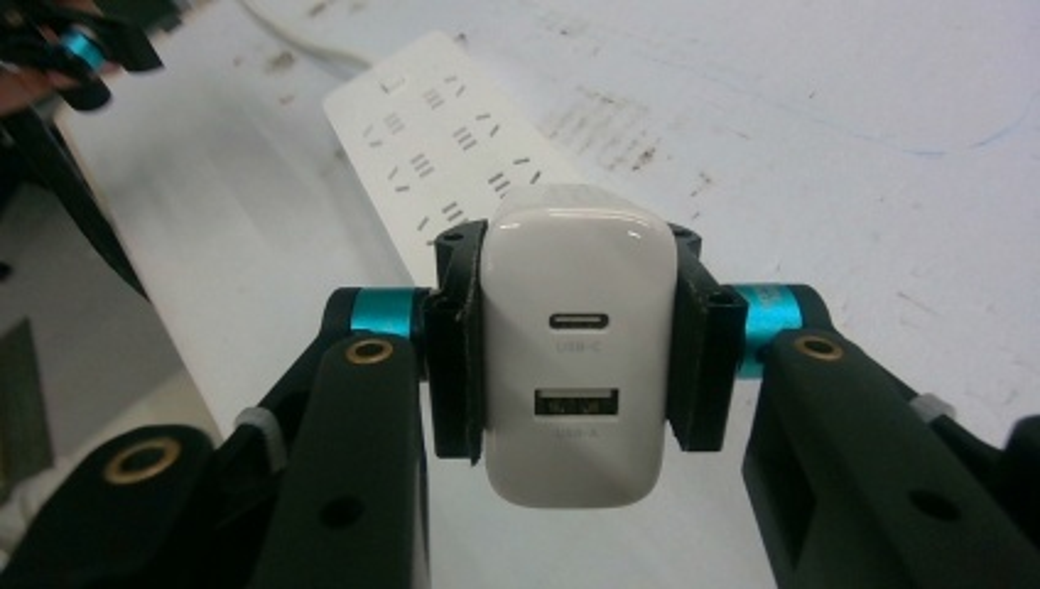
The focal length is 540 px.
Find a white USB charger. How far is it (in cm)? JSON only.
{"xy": [572, 357], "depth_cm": 9.5}
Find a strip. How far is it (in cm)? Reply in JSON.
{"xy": [442, 136], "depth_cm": 27.2}
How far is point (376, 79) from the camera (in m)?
0.32
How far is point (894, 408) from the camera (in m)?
0.06
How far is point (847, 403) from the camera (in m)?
0.06
